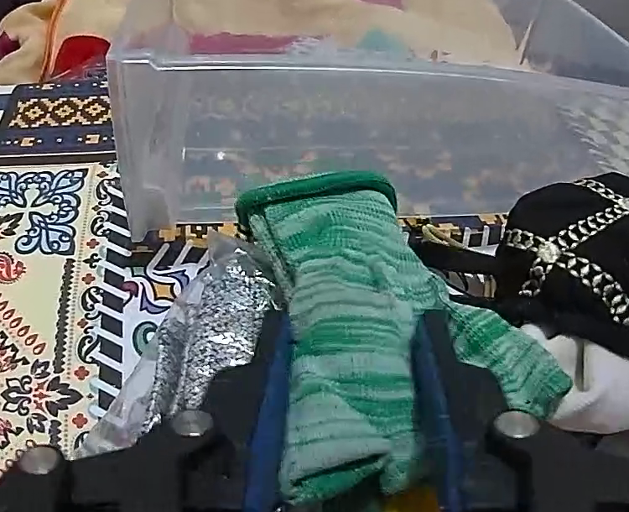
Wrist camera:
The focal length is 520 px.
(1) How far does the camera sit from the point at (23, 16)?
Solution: 560 millimetres.
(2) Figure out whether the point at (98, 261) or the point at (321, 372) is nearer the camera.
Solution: The point at (321, 372).
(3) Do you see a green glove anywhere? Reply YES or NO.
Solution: YES.
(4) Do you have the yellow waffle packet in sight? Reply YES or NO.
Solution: NO.
